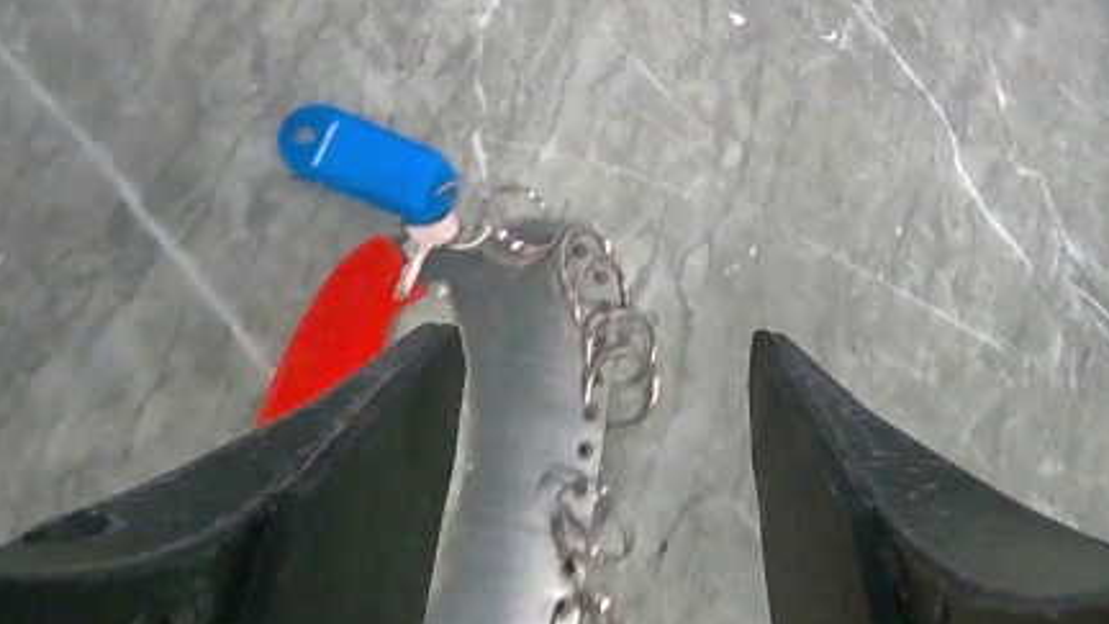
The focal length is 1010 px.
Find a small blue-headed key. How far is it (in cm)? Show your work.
Position in the image: (335, 147)
Endpoints: (284, 126), (455, 201)
Size in the image = √((455 - 284)² + (201 - 126)²) = 187 px
Actual size ≈ 4.9 cm
Distance from the camera = focal length · actual size / size in the image = 1010 · 4.9 / 187 = 26.5 cm
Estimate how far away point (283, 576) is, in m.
0.072
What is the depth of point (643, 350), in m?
0.289
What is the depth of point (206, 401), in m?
0.244
